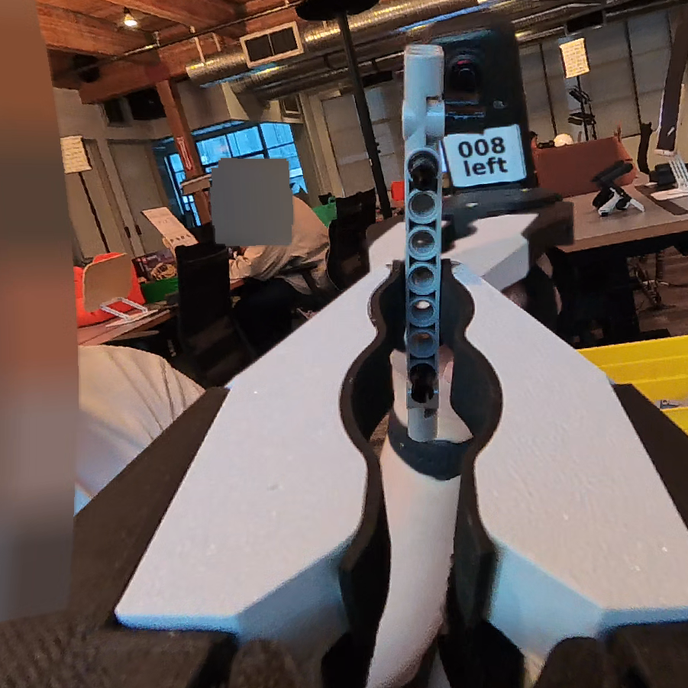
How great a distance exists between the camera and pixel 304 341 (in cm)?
10.8

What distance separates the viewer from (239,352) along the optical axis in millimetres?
2999

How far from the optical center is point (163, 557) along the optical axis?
0.07 meters

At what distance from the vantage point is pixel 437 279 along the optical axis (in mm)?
128

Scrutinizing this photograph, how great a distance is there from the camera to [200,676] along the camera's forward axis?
63 millimetres

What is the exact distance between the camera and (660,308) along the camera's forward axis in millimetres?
3309

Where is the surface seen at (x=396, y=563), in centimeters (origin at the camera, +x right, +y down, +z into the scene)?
(3.5, 12.7, 36.3)

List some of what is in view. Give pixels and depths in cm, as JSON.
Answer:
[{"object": "upright grey perforated beam", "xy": [423, 260], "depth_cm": 12.9}]

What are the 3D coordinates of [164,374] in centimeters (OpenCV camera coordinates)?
(-13.5, 2.3, 51.5)

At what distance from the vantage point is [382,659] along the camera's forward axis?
423mm

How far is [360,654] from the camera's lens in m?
0.40
